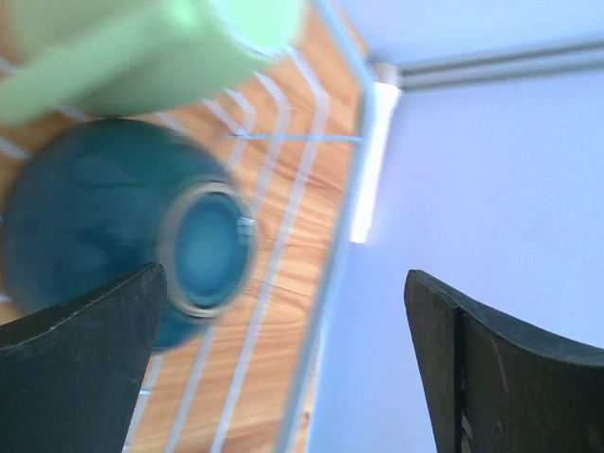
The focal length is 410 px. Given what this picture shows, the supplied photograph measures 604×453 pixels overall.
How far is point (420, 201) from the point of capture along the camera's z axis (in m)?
0.519

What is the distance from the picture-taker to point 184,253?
0.544 feet

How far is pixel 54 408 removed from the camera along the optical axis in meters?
0.084

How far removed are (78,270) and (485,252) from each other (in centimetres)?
43.0

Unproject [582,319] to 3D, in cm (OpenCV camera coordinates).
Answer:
(28.1, 9.3, 40.4)

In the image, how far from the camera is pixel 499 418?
0.249 ft

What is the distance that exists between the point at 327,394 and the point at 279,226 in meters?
0.275

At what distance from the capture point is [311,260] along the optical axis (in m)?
0.428

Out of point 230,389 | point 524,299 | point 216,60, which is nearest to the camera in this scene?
point 216,60

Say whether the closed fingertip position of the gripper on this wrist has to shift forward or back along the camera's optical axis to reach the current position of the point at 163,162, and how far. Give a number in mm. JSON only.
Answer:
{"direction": "forward", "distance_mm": 21}

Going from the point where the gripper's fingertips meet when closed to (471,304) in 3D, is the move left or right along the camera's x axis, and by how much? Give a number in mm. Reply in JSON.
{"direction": "right", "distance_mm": 50}

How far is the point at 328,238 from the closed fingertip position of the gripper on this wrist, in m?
0.308

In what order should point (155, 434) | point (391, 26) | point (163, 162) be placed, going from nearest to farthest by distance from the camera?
point (163, 162) → point (155, 434) → point (391, 26)

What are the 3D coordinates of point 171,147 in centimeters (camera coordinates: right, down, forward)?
(-5.8, -3.5, 17.9)

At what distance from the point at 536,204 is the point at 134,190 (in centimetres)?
43.4

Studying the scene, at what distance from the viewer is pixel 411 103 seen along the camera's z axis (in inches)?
21.78

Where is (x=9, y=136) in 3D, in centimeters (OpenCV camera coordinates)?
(-14.0, -4.3, 19.1)

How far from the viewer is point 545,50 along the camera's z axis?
45.5cm

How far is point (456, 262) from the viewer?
481 millimetres

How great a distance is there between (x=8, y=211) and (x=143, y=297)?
0.096 metres

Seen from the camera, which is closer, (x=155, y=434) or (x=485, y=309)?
(x=485, y=309)

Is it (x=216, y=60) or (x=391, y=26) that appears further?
(x=391, y=26)

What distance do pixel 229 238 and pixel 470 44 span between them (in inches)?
16.91

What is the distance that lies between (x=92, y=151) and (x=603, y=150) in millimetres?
480

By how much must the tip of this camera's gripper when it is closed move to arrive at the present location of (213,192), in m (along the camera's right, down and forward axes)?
(-0.032, -0.032, 0.028)

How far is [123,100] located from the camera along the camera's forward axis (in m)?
0.168
